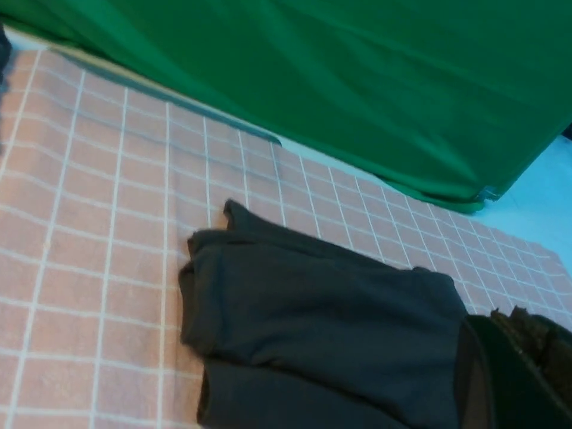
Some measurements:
**What distance is point (562,280) from the camera at?
A. 90.1 cm
B. 47.1 cm
C. 12.9 cm
D. 24.6 cm**
A.

**What distance is there between point (546,33) and point (183,170)?
A. 200.3 cm
B. 406.4 cm
C. 48.6 cm
D. 98.7 cm**
C.

**Which has the lower depth value, point (183,170) or point (31,400)?
A. point (183,170)
B. point (31,400)**
B.

**Note to self: check how much farther point (515,234) is from the camera than point (561,394).
A. 55.0 cm
B. 84.3 cm
C. 129.2 cm
D. 197.9 cm**
B.

